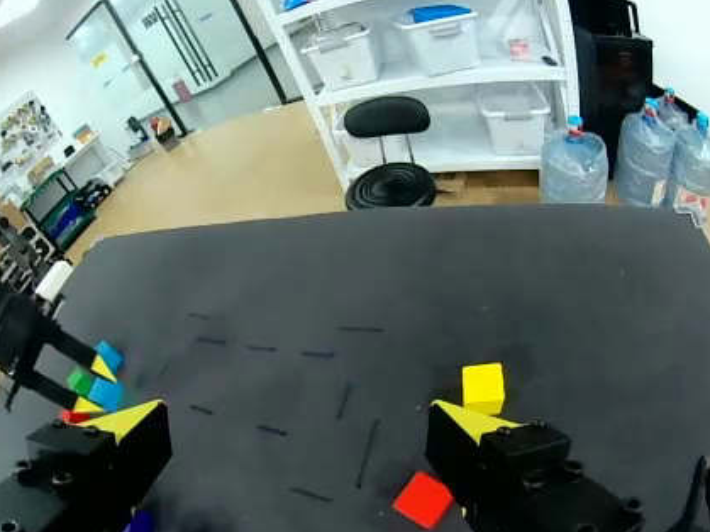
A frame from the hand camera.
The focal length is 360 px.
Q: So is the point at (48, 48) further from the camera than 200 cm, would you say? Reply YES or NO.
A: YES
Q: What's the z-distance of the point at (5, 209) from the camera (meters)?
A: 2.393 m from the camera.
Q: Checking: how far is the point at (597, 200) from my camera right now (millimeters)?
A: 1023 mm, roughly.
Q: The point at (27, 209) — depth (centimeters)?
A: The depth is 287.2 cm.
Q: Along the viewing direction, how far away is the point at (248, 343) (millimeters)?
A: Around 371 mm.
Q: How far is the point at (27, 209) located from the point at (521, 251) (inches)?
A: 187.8 in or so.
